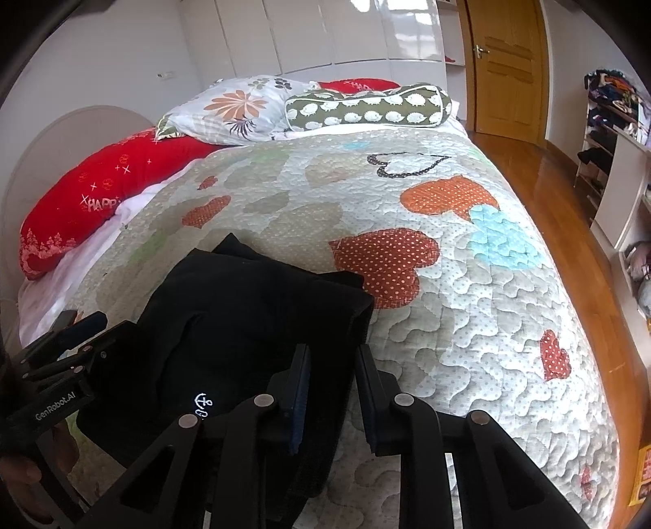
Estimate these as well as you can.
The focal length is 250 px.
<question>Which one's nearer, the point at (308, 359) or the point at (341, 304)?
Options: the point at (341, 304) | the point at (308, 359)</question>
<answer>the point at (308, 359)</answer>
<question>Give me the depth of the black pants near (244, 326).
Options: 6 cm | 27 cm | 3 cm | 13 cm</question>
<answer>13 cm</answer>
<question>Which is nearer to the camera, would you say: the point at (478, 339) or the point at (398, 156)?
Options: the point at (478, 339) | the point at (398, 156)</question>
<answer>the point at (478, 339)</answer>
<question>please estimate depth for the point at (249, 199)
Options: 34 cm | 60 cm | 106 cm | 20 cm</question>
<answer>34 cm</answer>
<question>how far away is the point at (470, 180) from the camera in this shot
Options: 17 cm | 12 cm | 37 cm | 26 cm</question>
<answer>26 cm</answer>
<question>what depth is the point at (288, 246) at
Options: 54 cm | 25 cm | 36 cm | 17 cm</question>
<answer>25 cm</answer>
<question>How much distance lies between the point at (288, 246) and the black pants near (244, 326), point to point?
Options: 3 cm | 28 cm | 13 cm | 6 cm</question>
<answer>13 cm</answer>
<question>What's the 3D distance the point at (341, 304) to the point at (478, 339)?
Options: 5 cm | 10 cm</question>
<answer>10 cm</answer>
